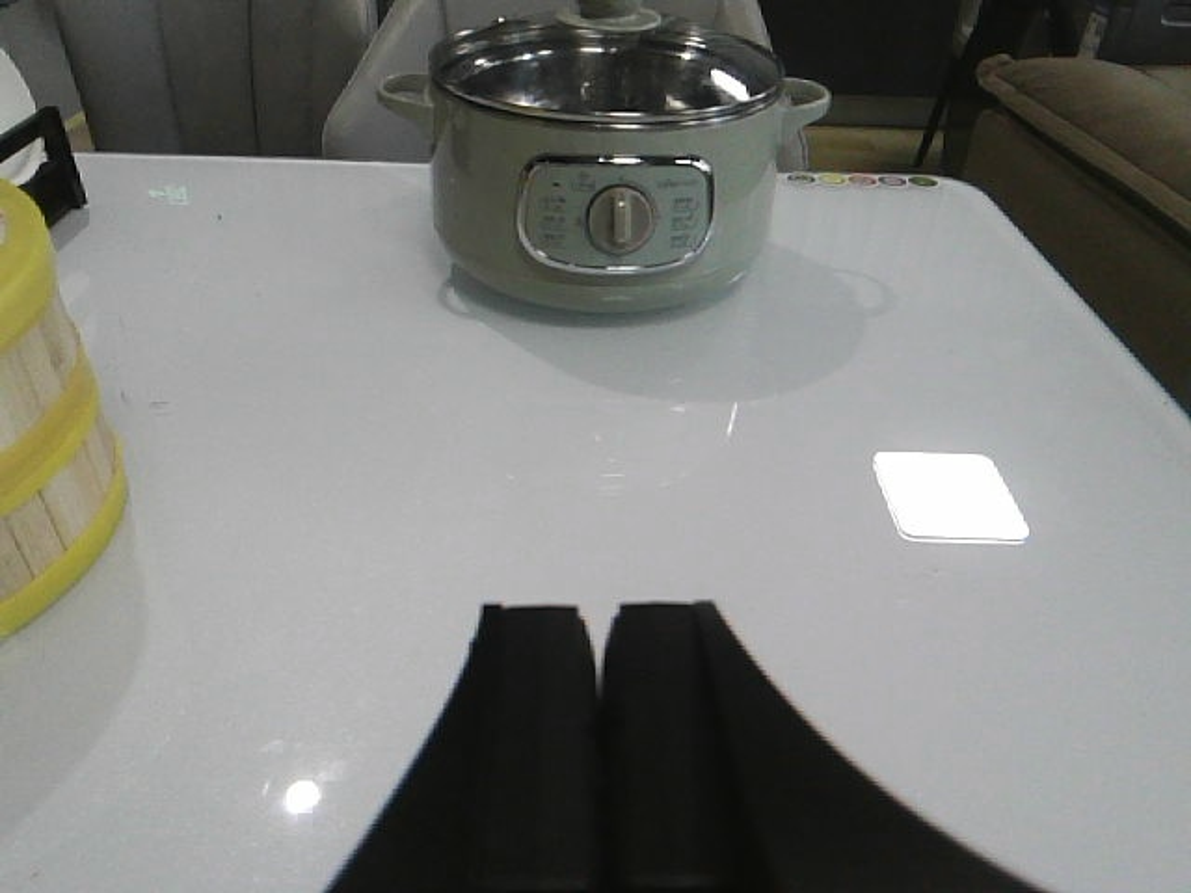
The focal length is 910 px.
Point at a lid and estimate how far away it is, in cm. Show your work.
Location: (605, 82)
Opposite edges: (432, 76), (780, 68)
Size in pixels = sqrt((780 - 432)**2 + (76 - 68)**2) = 348 px
Real size ~ 22.8 cm
Distance from the camera = focal length * real size / size in pixels = 910 * 22.8 / 348 = 59.6 cm
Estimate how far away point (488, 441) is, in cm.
50.7
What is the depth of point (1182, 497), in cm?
49.1
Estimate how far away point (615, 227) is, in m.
0.55
